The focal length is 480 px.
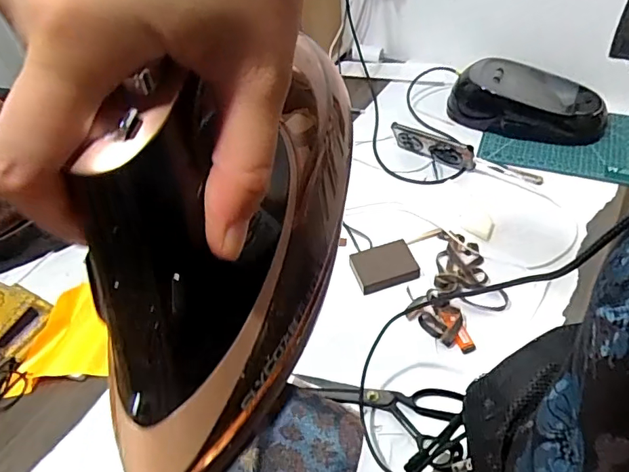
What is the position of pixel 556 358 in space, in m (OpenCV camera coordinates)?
(0.205, 0.104, 0.405)

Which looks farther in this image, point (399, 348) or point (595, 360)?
point (399, 348)

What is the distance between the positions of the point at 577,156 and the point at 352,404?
66.0cm

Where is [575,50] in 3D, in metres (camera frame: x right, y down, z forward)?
(0.838, -0.594, 1.537)

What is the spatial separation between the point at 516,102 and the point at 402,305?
53.5 centimetres

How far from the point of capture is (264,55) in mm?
142

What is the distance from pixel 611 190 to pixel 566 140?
14.6cm

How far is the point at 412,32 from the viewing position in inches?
49.84

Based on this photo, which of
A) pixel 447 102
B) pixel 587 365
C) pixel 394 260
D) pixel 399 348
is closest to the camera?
pixel 587 365

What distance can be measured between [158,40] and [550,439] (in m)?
0.291

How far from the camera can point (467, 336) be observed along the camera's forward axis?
690 mm

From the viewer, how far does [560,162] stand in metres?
0.921

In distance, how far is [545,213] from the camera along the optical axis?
843 millimetres

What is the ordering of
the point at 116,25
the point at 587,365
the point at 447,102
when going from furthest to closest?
the point at 447,102, the point at 587,365, the point at 116,25

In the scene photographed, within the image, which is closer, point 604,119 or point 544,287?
point 544,287

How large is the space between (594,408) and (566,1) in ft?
4.747

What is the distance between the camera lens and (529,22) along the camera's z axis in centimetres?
140.8

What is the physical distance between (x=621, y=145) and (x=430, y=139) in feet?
1.220

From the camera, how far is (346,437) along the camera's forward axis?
8.65 inches

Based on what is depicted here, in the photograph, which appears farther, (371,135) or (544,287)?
(371,135)

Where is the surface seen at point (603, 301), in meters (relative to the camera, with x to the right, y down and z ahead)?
(0.135, 0.031, 0.224)

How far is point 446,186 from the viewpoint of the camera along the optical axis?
90.8 centimetres

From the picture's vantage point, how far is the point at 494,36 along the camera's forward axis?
140.6cm
